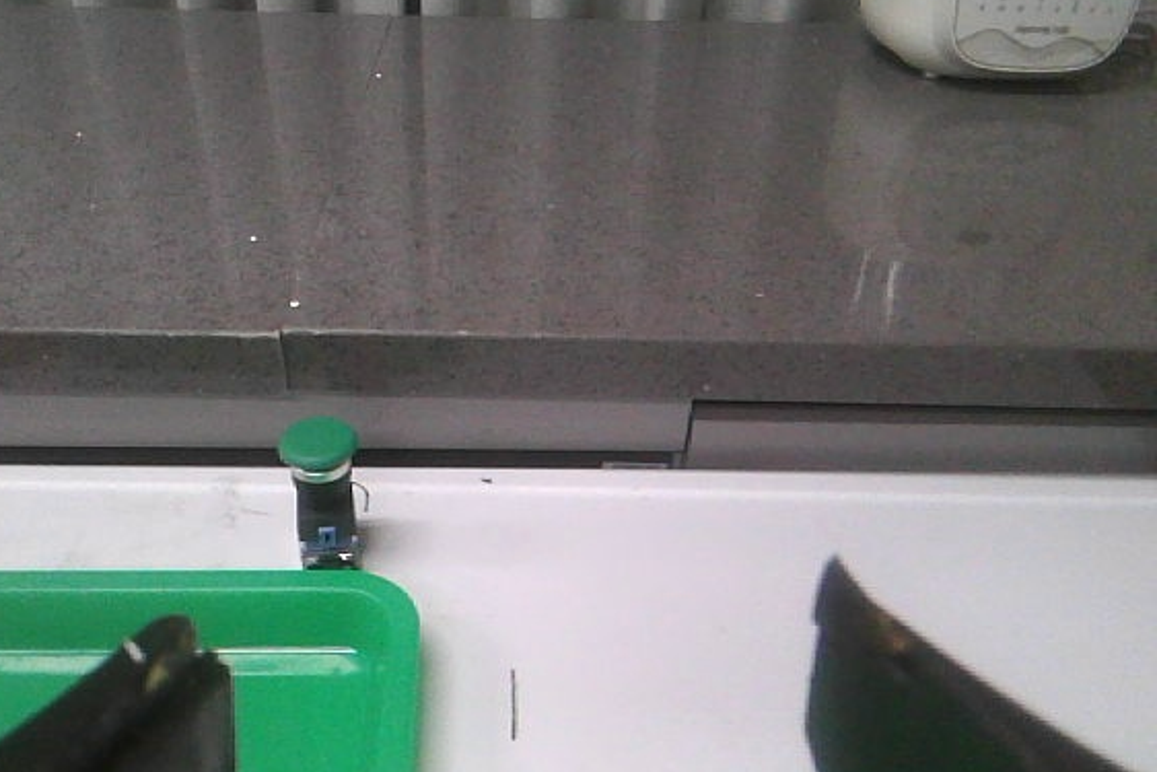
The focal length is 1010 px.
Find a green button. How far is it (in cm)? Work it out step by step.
Location: (318, 443)
Edges: (278, 444), (357, 444)
Span in pixels = 357 − 278 = 79 px
Real span ≈ 3.7 cm
Distance from the camera = focal length × real span ÷ span in pixels = 1010 × 3.7 ÷ 79 = 47.3 cm
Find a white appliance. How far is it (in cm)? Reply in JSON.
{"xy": [962, 5], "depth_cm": 83.3}
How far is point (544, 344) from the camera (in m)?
0.54
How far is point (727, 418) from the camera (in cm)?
58.1
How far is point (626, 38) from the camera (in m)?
1.01
